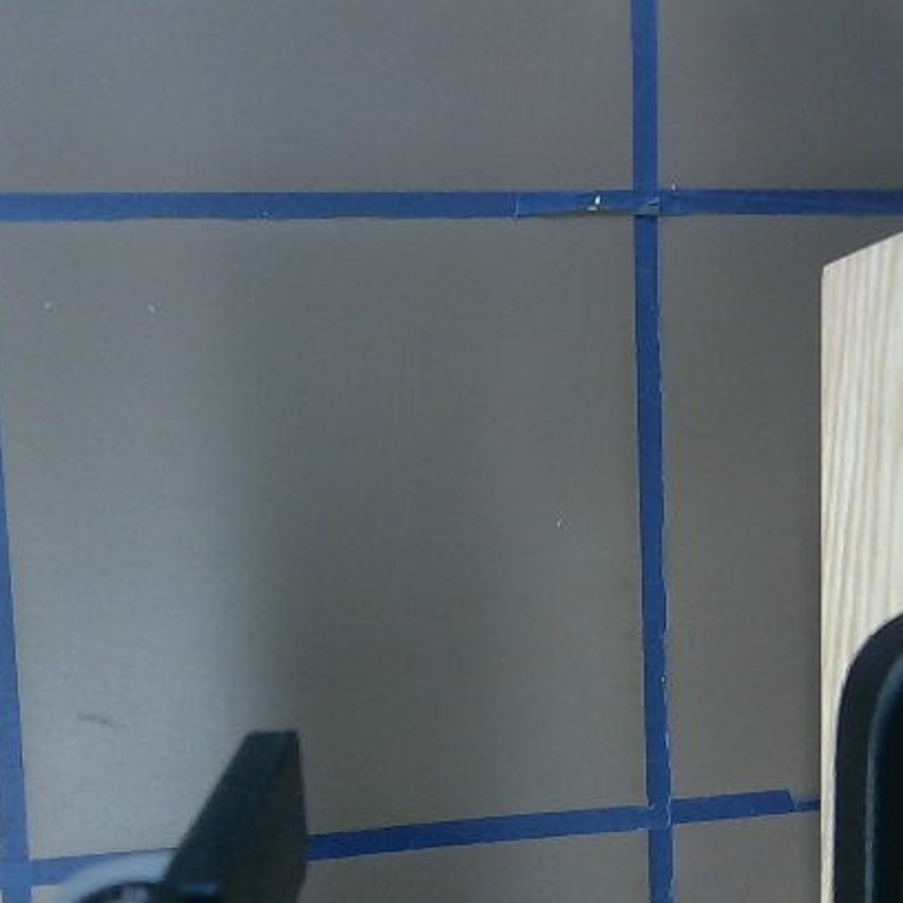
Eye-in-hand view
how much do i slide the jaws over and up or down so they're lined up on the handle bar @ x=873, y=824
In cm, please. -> The move is 3.6 centimeters right and 0.3 centimeters down.
